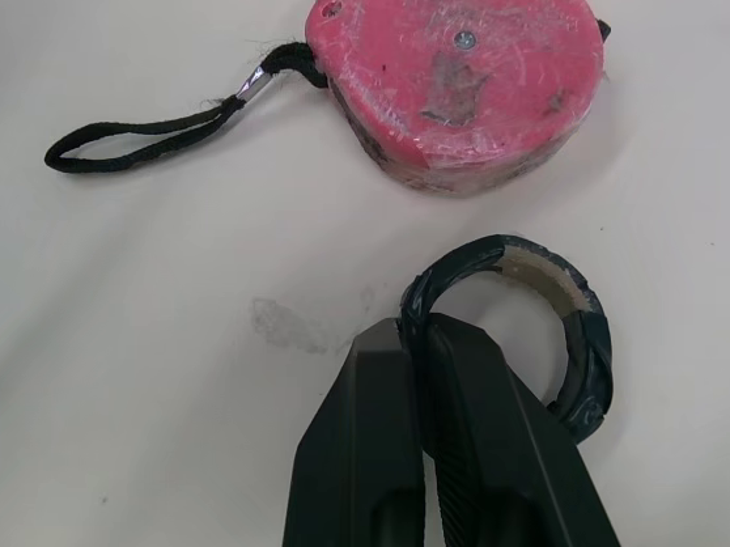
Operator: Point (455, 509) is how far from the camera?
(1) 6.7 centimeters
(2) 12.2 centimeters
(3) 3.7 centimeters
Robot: (1)
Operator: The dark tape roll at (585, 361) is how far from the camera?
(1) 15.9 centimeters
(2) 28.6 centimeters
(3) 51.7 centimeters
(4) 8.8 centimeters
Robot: (4)
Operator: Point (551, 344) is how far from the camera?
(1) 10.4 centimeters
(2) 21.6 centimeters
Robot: (1)
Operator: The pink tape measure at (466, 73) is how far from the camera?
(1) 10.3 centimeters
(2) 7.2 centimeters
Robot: (1)
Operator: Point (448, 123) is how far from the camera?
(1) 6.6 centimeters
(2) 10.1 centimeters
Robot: (2)
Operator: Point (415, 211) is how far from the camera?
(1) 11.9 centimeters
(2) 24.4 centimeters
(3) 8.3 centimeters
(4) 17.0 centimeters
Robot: (1)
